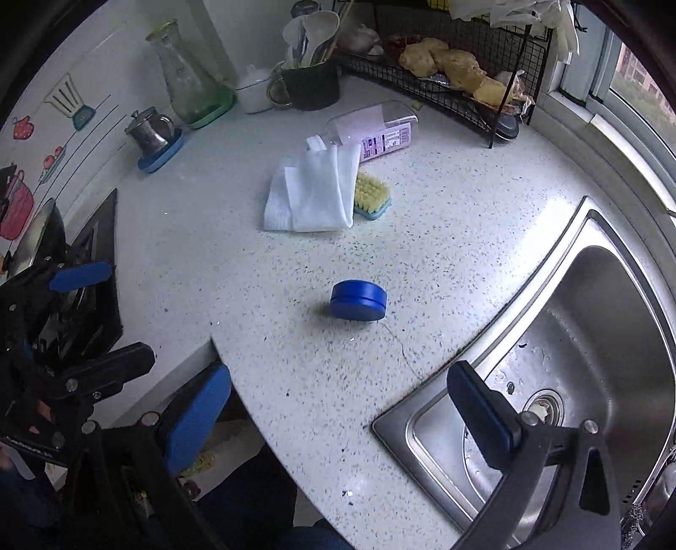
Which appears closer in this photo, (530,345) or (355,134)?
(355,134)

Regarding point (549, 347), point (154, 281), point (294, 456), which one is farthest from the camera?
point (549, 347)

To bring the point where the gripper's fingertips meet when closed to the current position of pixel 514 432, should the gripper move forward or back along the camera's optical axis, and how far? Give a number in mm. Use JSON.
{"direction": "back", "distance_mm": 72}

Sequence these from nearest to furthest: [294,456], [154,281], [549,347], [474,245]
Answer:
[294,456] → [474,245] → [154,281] → [549,347]

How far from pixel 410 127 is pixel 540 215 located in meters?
0.182

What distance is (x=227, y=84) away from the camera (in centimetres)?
37.0

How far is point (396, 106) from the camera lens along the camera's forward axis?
24.4 centimetres

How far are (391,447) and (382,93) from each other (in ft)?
1.586

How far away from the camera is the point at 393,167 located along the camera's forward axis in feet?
0.889

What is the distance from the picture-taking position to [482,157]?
26.0cm

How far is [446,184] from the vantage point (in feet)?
0.823

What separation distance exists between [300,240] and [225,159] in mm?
218

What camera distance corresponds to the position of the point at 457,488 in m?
0.148

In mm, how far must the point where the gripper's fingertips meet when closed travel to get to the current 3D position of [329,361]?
82

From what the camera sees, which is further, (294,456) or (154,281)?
(154,281)

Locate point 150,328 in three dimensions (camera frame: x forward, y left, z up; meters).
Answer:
(0.249, 0.231, -0.050)

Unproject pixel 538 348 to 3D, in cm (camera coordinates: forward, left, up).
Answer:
(33.4, -33.9, -10.3)

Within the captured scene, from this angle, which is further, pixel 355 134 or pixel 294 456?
pixel 355 134

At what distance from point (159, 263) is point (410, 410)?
1.109 feet

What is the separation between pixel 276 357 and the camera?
215 millimetres

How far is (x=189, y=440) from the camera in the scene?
0.066 meters

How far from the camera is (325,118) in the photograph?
0.330 metres

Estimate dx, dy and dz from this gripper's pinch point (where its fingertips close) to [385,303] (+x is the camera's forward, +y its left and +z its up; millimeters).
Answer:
(64, -33, 25)

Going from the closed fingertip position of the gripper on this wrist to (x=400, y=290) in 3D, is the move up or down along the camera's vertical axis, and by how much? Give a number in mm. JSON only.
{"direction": "up", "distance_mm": 34}

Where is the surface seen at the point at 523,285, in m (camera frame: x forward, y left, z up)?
(0.199, -0.173, 0.002)

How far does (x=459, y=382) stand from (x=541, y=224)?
24.0cm

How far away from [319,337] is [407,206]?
15.5cm
